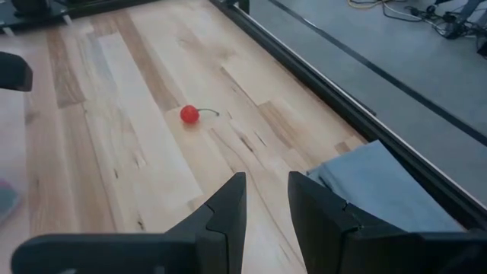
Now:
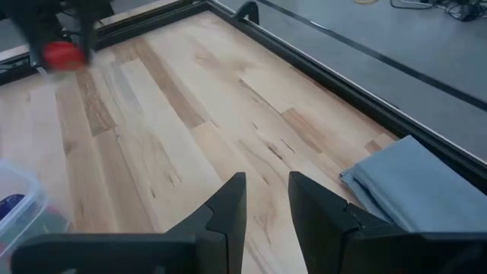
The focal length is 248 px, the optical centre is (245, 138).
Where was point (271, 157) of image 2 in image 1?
[242, 149]
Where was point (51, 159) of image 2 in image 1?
[8, 128]
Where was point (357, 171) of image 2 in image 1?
[323, 170]
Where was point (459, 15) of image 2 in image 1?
[444, 32]
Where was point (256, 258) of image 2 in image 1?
hidden
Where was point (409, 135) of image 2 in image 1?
[378, 140]
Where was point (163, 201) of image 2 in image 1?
[126, 183]
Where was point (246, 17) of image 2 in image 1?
[236, 5]
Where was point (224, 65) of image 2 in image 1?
[207, 51]
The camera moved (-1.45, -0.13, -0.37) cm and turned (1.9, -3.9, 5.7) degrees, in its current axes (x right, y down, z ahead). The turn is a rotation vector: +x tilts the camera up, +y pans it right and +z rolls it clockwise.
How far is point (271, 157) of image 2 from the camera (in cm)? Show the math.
In image 1: (242, 149)
Lens distortion: small
Corrected for the turn = (242, 149) rotated by (-1.9, 3.9, -5.7) degrees = (260, 157)
Disparity in x = 260 - 271 = -11 px
Pixels from centre = 260 - 245 = 15 px
Depth = (focal length * move right - pixels from centre * move ahead) / disparity = (248 * (-1.45) - 15 * (-0.37)) / (-11) = (-359.6 - (-5.55)) / (-11) = -354.05 / (-11) = 32.2 cm
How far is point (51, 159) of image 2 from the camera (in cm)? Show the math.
In image 1: (8, 128)
Lens distortion: small
Corrected for the turn = (8, 128) rotated by (-1.9, 3.9, -5.7) degrees = (39, 158)
Disparity in x = 39 - 51 = -12 px
Pixels from centre = 39 - 245 = -206 px
Depth = (focal length * move right - pixels from centre * move ahead) / disparity = (248 * (-1.45) - (-206) * (-0.37)) / (-12) = (-359.6 - 76.22) / (-12) = -435.82 / (-12) = 36.3 cm
